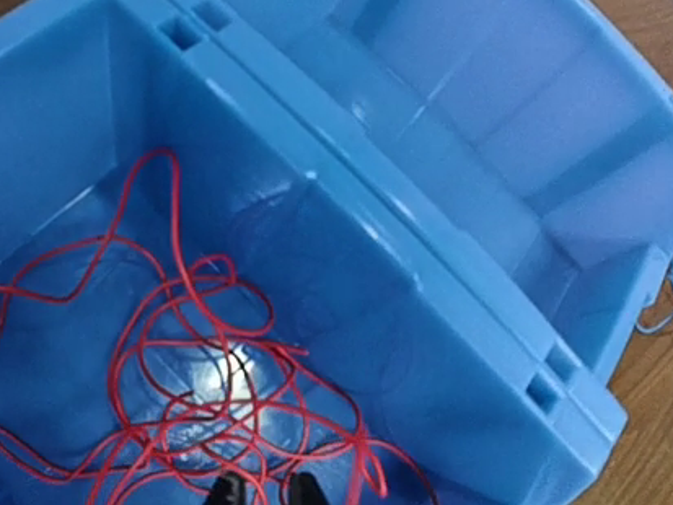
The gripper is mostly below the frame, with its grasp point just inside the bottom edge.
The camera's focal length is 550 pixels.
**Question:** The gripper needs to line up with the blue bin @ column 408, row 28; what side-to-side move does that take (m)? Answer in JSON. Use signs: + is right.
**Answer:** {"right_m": 0.072}

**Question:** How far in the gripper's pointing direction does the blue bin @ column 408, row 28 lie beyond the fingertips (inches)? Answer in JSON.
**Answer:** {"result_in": 8.6}

